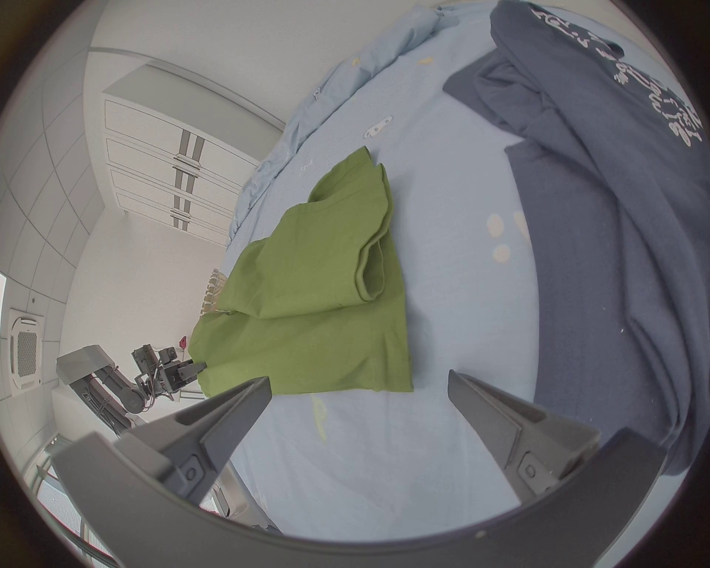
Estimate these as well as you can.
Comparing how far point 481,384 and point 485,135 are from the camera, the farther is point 485,135.
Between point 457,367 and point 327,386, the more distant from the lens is point 327,386.
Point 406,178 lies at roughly 6.1 inches from the camera.
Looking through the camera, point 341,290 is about 5.1 inches away.
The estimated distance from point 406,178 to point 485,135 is 3.0 inches.
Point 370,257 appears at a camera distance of 5.2 inches.
